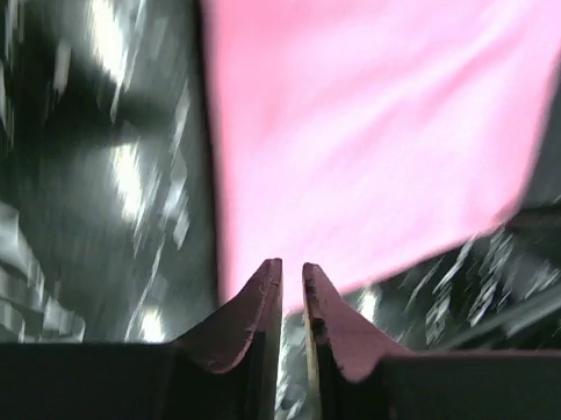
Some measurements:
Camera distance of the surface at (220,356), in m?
0.072m.
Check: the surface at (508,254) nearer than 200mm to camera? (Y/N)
N.
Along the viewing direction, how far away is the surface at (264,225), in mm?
237mm.
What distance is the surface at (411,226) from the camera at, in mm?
302mm.
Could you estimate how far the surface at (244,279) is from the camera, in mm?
248mm.
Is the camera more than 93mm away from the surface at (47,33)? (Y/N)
Y.
